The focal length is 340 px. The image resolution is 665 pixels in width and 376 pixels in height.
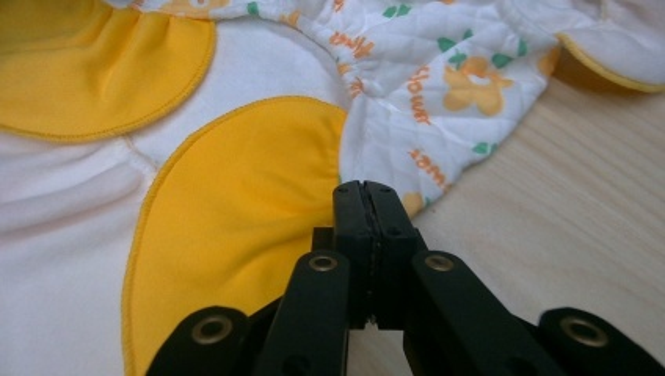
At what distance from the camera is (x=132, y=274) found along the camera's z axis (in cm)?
11.6

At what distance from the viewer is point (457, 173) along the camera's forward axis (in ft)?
0.438

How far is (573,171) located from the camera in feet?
0.449

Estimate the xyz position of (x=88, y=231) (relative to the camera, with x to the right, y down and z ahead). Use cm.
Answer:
(-9.3, 1.7, 12.9)

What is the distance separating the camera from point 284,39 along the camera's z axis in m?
0.161

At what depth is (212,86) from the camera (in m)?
0.150

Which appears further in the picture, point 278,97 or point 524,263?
point 278,97

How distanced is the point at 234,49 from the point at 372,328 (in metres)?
0.134

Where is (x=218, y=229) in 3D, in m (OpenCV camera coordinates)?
(-0.040, 0.015, 0.119)

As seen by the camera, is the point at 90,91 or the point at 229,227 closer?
the point at 229,227

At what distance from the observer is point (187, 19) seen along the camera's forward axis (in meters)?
0.163

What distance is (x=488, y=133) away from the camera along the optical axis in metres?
0.140

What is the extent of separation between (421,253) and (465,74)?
10.7cm

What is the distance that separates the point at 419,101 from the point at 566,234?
75 mm

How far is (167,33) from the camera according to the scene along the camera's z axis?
6.25 inches

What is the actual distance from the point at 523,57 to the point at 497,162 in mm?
53

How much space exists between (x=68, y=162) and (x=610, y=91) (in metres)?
0.237

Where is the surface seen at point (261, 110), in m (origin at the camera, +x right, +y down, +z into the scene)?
(-0.028, -0.031, 0.137)

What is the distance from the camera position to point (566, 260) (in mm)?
123

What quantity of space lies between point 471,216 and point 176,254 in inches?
4.24
